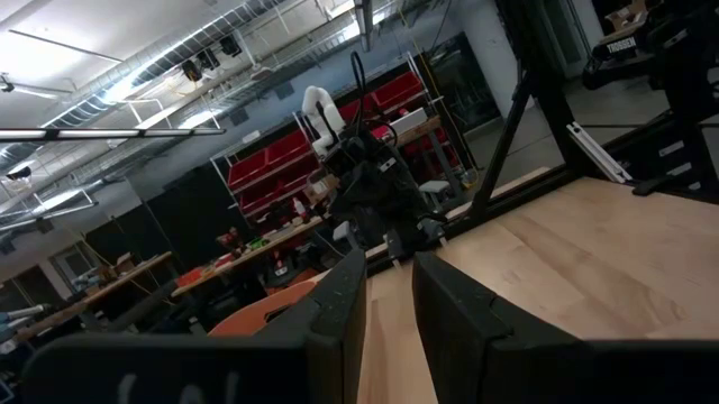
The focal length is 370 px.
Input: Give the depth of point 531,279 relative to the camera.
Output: About 47.5cm.
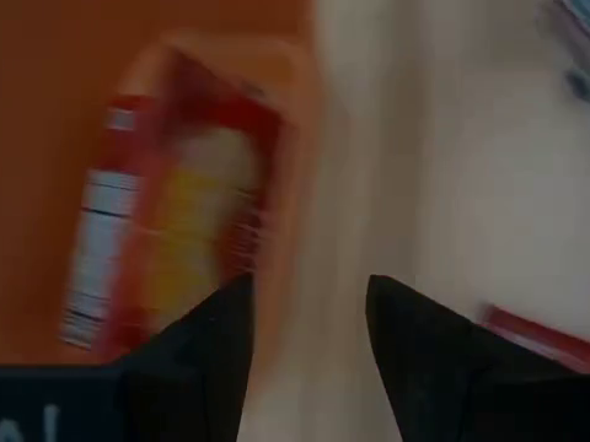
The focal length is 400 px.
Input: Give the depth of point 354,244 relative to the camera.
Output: About 22.5cm.
